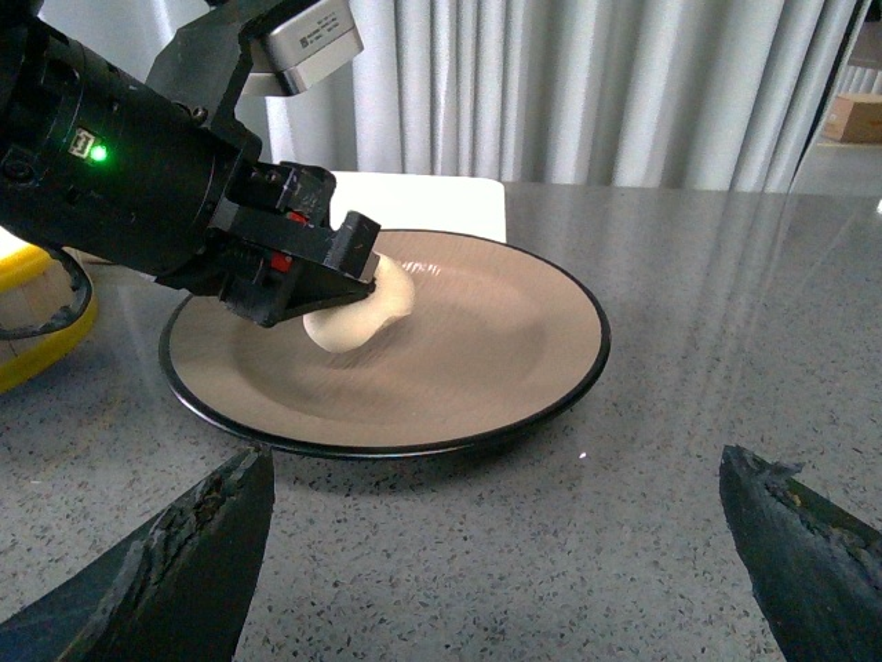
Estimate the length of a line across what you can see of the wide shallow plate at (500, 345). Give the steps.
Actual size ≈ 21.0 cm
Edges: (160, 352), (607, 335)
Size in the image = √((607 - 160)² + (352 - 335)²) = 447 px
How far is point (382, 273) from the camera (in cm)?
27.6
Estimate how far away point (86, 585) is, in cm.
6.5
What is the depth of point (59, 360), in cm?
33.4
